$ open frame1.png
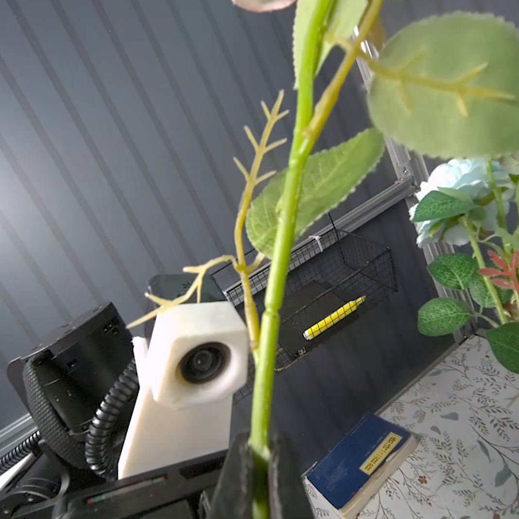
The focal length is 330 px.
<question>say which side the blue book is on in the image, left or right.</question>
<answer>right</answer>
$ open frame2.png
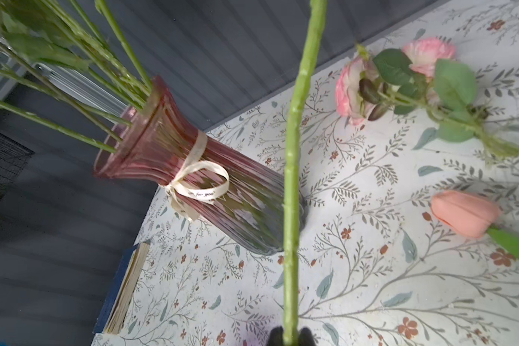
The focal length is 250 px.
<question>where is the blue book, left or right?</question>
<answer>left</answer>
